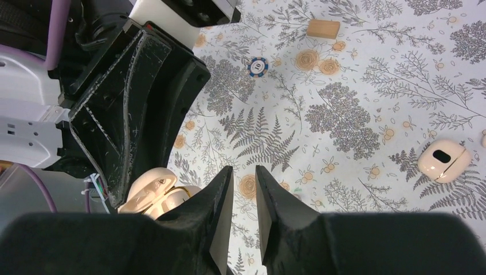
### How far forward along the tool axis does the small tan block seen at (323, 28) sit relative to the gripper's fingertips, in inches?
13.1 in

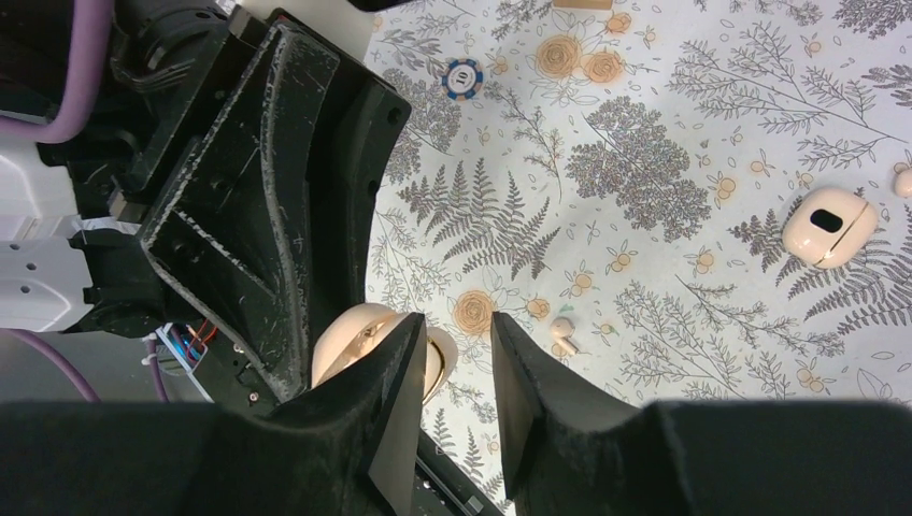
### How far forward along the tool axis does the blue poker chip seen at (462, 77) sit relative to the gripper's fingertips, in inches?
13.0 in

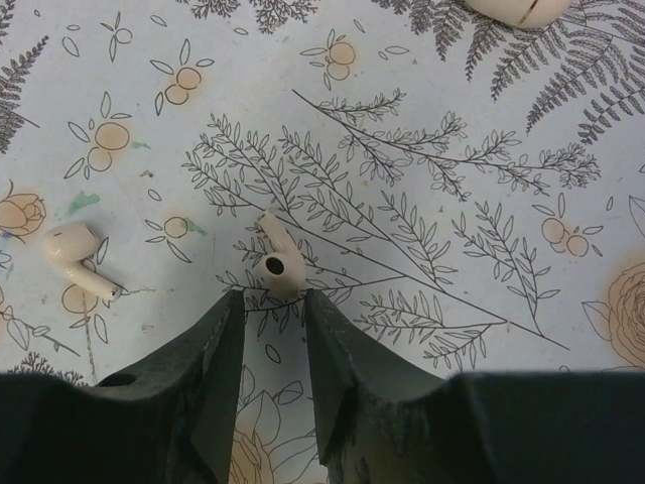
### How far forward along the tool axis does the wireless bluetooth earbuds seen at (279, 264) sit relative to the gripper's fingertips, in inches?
0.5 in

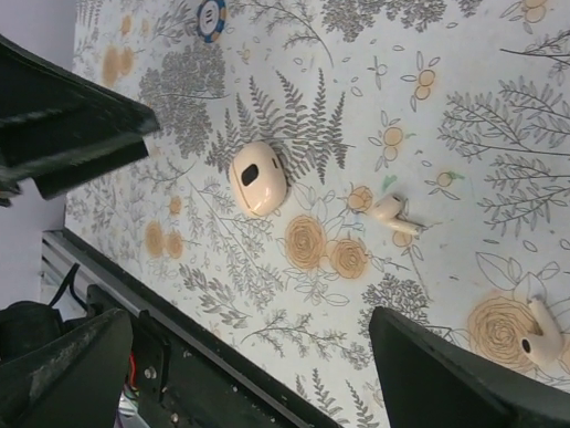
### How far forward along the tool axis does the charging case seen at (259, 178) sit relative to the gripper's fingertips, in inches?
7.4 in

